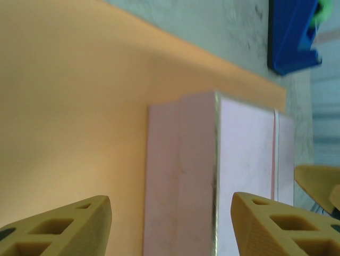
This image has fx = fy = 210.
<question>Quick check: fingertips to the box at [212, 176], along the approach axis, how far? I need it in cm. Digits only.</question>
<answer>2.6</answer>
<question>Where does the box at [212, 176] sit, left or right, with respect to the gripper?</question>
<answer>right</answer>
